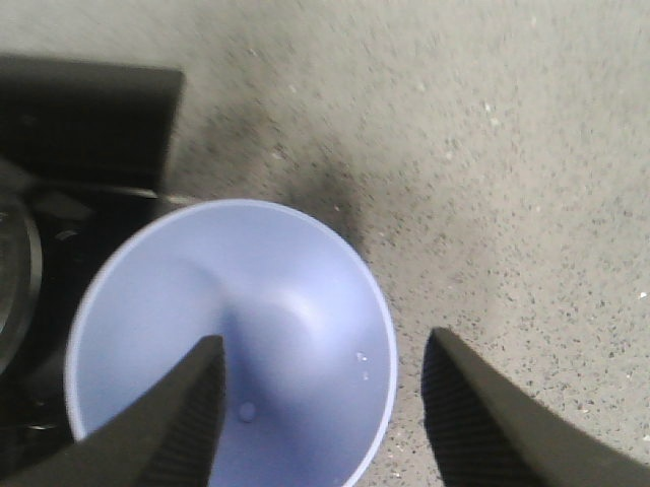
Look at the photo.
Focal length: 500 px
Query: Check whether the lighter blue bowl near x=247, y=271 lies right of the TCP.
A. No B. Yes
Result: A
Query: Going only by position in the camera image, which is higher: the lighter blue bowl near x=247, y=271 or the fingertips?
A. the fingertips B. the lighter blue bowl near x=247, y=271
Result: B
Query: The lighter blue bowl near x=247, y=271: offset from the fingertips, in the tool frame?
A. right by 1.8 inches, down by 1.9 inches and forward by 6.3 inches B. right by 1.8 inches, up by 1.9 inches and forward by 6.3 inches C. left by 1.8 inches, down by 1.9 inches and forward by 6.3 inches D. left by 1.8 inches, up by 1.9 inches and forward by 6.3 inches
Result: C
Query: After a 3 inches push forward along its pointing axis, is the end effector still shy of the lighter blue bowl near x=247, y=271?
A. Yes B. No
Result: A
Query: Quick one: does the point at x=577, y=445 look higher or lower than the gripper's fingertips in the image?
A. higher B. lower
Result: B
